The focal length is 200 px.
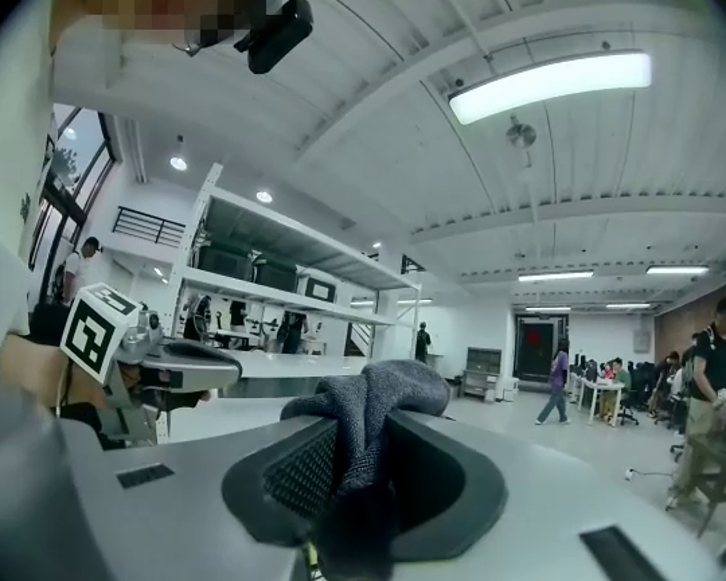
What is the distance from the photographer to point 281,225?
44.19 inches

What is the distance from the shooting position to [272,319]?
21.321 ft

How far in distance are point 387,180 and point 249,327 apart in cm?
617.7

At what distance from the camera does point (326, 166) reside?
6.464ft

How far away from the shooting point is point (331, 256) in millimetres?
1586

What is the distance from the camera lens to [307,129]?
1534mm

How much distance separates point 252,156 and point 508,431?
4.95m

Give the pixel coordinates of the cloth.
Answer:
(362, 432)

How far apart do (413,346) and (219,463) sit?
204.2 cm

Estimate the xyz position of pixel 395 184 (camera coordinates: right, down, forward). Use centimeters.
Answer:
(35.9, -117.6, 213.8)

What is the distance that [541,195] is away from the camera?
1.70m

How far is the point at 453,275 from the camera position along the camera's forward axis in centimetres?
414.0

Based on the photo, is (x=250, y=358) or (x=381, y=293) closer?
(x=250, y=358)

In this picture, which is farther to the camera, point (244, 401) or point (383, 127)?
point (383, 127)

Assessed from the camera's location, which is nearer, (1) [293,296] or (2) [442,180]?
(1) [293,296]

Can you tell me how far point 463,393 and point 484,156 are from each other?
5001mm

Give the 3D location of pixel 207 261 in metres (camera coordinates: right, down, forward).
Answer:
(-0.801, -0.165, 0.910)

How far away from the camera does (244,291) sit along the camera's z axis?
92.8 centimetres
